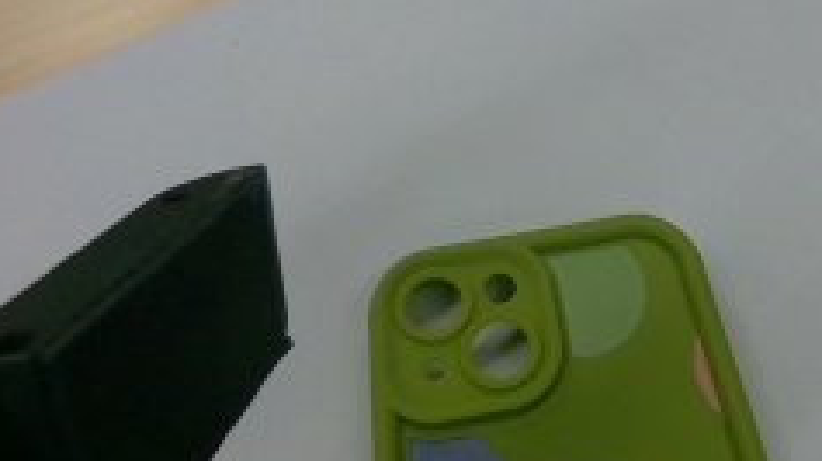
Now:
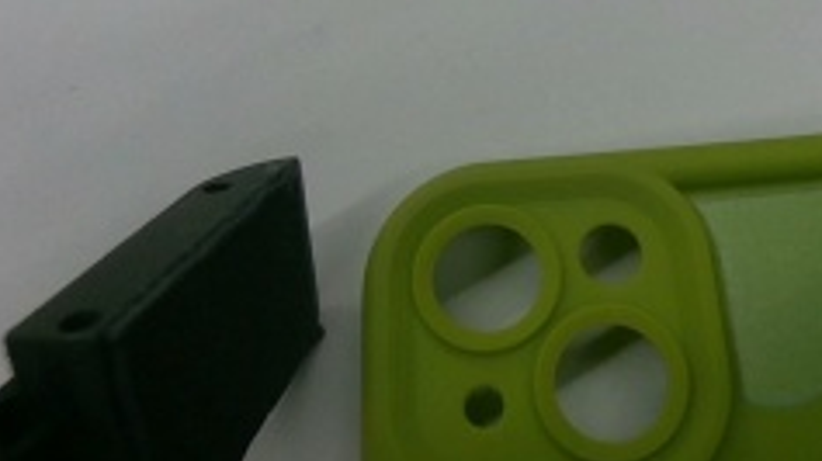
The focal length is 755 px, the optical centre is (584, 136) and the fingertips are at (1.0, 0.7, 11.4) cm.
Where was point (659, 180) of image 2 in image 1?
[523, 248]
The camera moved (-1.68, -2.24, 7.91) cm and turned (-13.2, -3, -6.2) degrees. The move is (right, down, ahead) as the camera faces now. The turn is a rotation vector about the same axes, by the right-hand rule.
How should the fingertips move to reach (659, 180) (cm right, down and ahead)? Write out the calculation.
In image 1: (523, 248)
Lens distortion: small
Corrected for the turn = (523, 248) rotated by (13.2, 3, 6.2) degrees = (561, 68)
Shift in y = 68 - 180 = -112 px
Pixels from centre = 68 - 136 = -68 px
Depth = (focal length × move down - pixels from centre × move ahead) / shift = (755 × (-2.24) - (-68) × 7.91) / (-112) = (-1691.2 - (-537.88)) / (-112) = -1153.32 / (-112) = 10.3 cm
Right of the camera = (x - centre x) × depth / focal length = (659 - 584) × 10.3 / 755 = 1.0 cm
Down from the camera = (y - centre y) × depth / focal length = (180 - 136) × 10.3 / 755 = 0.6 cm
Offset = (right, down, depth) - fingertips = (1.0, 0.6, 10.3) - (1.0, 0.7, 11.4) = (0.0, -0.1, -1.1) cm
Between the fingers? yes
